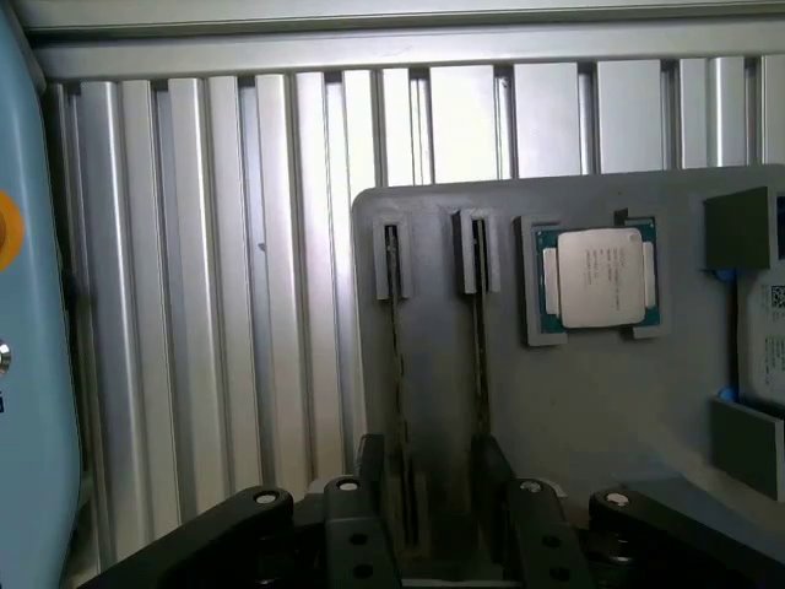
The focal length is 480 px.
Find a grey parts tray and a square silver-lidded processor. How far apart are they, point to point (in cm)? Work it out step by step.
Grey parts tray: at (597, 410), depth ≈ 22.5 cm
Square silver-lidded processor: at (601, 260), depth ≈ 20.9 cm
Difference in the image plane ≈ 6.9 cm
Depth difference = 22.5 − 20.9 = 1.6 cm
Distance = √(difference in the image plane² + depth difference²) = √(6.9² + 1.6²) = 7.1 cm
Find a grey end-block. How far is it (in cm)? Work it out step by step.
Position in the image: (740, 217)
Edges: (739, 191), (742, 268)
Size in the image = √((742 − 739)² + (268 − 191)²) = 77 px
Real size ≈ 3.2 cm
Depth = focal length × real size ÷ size in the image = 480 × 3.2 ÷ 77 = 19.9 cm
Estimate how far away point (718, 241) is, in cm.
21.3
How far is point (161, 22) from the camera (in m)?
0.221
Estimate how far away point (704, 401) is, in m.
0.226
